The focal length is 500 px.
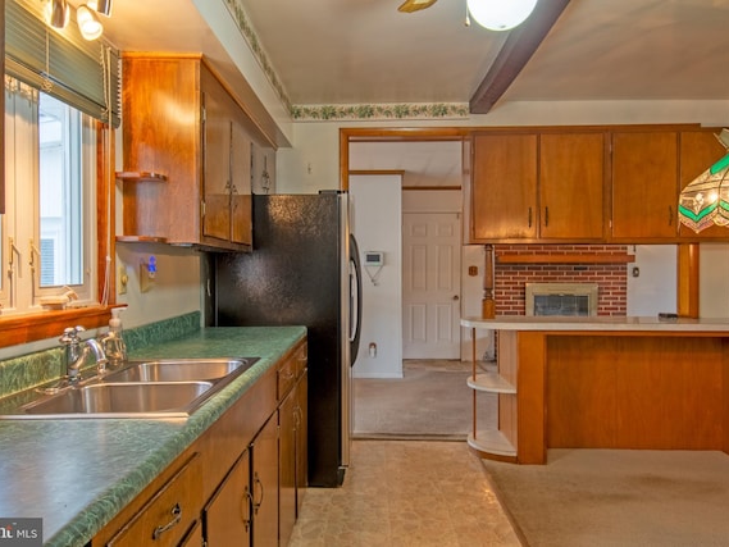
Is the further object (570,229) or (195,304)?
(570,229)

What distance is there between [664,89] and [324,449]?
10.5 feet

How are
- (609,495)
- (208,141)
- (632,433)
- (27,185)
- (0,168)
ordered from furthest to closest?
(632,433) → (609,495) → (208,141) → (27,185) → (0,168)

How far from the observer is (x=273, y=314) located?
2.85 metres

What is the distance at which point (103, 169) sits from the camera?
1904 millimetres

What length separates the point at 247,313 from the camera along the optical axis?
2872 mm

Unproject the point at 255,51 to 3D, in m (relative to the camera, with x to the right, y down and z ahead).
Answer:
(-0.56, -1.13, 2.57)

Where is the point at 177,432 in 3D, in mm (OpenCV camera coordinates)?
(-394, 334, 1061)

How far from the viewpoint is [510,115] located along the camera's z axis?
3624 millimetres

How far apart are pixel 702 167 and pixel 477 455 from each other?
8.33ft

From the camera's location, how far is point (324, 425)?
2.84 meters

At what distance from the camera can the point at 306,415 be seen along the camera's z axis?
2.77 m

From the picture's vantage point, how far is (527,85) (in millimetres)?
3292

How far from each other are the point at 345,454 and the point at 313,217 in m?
1.37

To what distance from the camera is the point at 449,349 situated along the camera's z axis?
6.89 metres

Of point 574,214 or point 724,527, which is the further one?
point 574,214

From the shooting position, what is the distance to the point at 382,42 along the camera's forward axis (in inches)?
105

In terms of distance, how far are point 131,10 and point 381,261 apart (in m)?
4.36

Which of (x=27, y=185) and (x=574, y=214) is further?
(x=574, y=214)

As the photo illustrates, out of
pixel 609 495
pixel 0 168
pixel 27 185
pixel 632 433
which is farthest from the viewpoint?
pixel 632 433

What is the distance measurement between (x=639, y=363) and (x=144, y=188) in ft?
10.6

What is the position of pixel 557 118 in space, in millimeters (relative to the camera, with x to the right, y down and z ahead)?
(1385, -1110, 3611)

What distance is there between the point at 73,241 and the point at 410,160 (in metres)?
4.13
